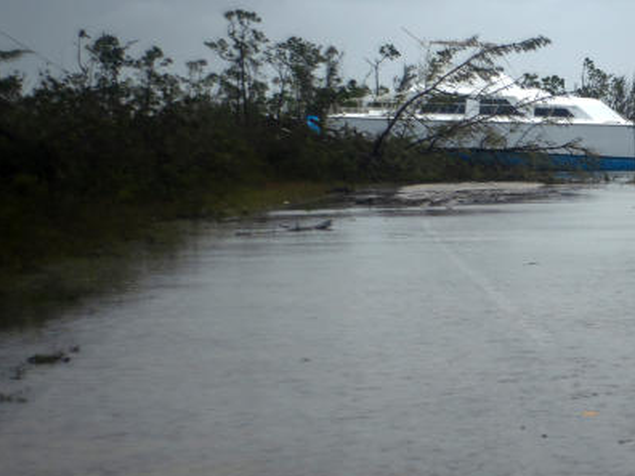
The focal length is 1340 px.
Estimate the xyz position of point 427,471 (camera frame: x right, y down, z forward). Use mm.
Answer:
(452, 958, 5551)

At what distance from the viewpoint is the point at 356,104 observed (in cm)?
4487

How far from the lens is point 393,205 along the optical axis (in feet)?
93.7

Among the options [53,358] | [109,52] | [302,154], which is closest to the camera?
[53,358]

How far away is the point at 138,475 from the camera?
5.72 meters

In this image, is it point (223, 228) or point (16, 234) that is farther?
point (223, 228)

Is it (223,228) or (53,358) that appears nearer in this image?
(53,358)

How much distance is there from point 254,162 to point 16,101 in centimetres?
1451

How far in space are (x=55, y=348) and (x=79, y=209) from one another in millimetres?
10259

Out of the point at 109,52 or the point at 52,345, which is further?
the point at 109,52

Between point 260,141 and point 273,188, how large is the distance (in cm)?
273

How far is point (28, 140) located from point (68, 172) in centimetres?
74

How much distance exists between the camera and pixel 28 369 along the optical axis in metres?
8.39

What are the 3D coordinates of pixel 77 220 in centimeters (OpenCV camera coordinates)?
(-320, -25, 1866)

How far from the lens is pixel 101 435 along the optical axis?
6.48 m

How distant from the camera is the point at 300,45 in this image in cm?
5097

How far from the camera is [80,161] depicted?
21.2 m

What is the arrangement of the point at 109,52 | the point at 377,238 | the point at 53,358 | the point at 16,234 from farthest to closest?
the point at 109,52, the point at 377,238, the point at 16,234, the point at 53,358

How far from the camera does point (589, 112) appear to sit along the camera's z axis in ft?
161

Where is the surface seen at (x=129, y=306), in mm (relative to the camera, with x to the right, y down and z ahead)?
(-1545, 563, 11469)

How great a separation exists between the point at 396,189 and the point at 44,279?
23325mm

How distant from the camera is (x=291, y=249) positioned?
1716cm

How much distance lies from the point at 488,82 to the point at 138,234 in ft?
80.9
